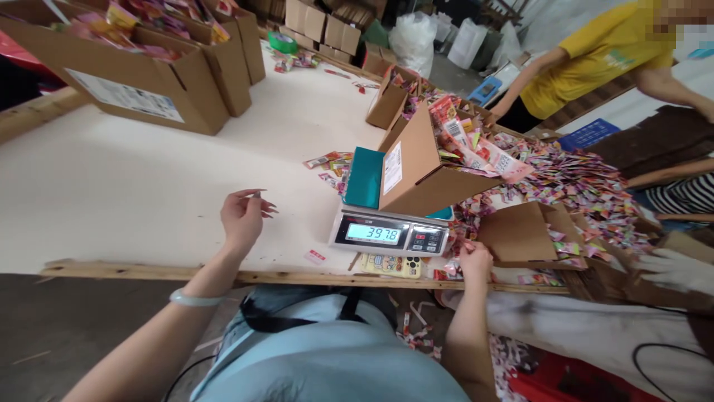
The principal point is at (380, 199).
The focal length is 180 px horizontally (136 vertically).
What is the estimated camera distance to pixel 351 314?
31.6 centimetres

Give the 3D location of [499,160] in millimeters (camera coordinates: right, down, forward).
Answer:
(155, -67, 232)

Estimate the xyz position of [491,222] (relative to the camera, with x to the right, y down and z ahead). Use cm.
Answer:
(32.8, 9.1, 52.9)

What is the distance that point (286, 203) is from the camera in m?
0.43

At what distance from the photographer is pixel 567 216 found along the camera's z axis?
18.81 inches

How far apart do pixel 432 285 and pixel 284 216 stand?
39.6 centimetres

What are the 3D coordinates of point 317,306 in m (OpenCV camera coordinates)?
(-0.117, 0.257, 0.323)

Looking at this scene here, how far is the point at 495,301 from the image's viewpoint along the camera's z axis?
0.75 m

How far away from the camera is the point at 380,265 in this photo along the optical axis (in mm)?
400

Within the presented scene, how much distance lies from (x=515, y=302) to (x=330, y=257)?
31.67 inches

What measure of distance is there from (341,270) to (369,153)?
1.184ft

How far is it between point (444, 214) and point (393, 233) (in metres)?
0.14

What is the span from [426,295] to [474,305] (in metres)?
0.86

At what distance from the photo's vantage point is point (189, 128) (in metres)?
0.40

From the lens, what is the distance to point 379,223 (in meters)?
0.38

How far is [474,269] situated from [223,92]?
2.587ft

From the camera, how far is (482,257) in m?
0.41

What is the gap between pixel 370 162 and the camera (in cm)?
42.9
